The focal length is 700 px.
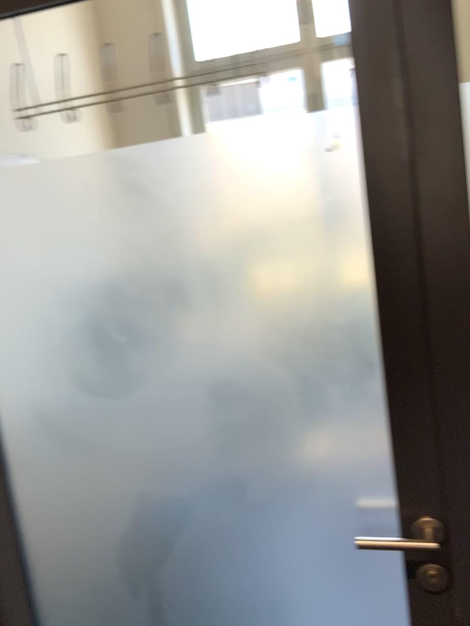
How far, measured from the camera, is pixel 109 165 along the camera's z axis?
48.7 inches

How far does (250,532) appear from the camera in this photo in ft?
4.28

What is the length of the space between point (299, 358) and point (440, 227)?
321 millimetres

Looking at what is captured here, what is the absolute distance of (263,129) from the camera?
117cm

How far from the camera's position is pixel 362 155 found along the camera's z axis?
1134mm

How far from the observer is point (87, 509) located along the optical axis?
4.47ft

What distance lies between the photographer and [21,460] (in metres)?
1.37

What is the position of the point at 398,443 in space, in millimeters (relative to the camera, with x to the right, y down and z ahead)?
(279, 225, 1207)

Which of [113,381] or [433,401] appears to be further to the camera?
[113,381]

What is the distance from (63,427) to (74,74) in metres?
3.49

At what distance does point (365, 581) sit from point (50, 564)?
0.63 metres

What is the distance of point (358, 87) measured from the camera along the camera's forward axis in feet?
3.66

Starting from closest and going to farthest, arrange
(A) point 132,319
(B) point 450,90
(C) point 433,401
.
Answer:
(B) point 450,90, (C) point 433,401, (A) point 132,319

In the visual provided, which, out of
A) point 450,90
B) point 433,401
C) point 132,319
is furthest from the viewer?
point 132,319

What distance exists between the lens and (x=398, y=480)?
1222mm

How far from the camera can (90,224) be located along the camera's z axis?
125cm

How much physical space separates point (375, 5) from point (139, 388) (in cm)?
75

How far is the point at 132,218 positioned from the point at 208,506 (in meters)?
0.55

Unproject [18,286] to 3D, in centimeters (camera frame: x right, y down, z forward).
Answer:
(-40, -5, 130)

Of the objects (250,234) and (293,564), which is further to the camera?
(293,564)

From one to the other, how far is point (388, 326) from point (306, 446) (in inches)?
10.4

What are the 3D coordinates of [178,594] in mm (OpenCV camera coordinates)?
(-110, 551, 1356)
